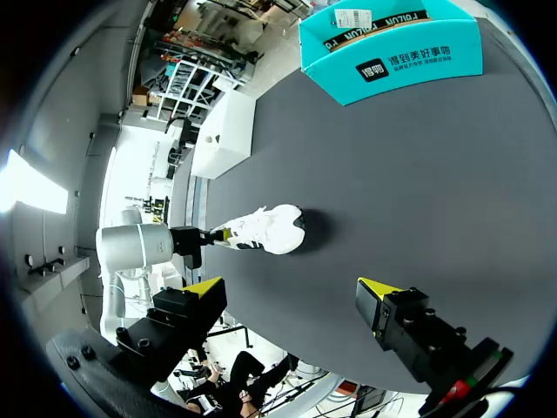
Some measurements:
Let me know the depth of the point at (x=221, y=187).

85.3 cm

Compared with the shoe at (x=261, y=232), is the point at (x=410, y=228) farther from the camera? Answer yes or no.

No

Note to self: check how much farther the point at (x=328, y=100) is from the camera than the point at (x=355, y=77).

14.4 cm

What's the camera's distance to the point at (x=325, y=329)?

37.8 cm

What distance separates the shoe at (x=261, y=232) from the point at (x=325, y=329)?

28.6 cm

